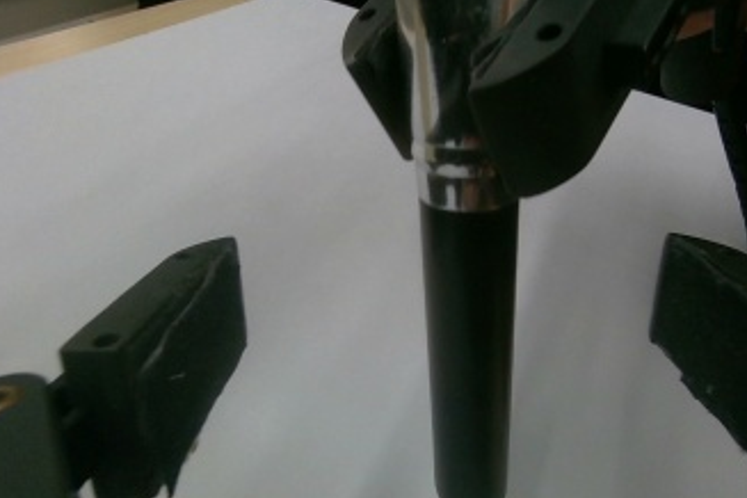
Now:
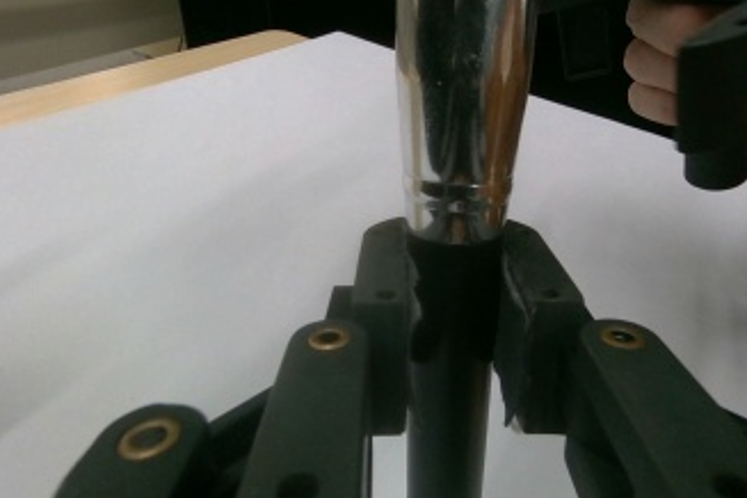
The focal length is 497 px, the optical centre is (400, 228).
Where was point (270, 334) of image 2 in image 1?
hidden
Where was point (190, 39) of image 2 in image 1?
[142, 0]
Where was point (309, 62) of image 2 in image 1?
[258, 21]
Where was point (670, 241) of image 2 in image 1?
[638, 197]
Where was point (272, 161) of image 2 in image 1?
[210, 129]
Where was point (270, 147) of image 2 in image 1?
[208, 114]
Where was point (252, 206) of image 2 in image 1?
[184, 180]
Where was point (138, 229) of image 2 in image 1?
[53, 211]
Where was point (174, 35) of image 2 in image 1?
[131, 0]
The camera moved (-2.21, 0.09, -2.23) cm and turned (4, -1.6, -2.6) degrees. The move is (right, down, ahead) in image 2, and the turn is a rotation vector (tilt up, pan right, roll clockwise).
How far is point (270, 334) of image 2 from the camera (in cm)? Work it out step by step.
In image 1: hidden, so can't triangulate
Depth by eye ≈ 23.6 cm
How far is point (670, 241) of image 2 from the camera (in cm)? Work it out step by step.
In image 1: (638, 197)
Lens distortion: small
Corrected for the turn = (638, 197) rotated by (-4, 1.6, 2.6) degrees = (655, 243)
Disparity in x = 655 − 670 = -15 px
Pixels from centre = 655 − 400 = 255 px
Depth = (focal length × move right − pixels from centre × move ahead) / disparity = (497 × (-2.21) − 255 × (-2.23)) / (-15) = (-1098.37 − (-568.65)) / (-15) = -529.72 / (-15) = 35.3 cm
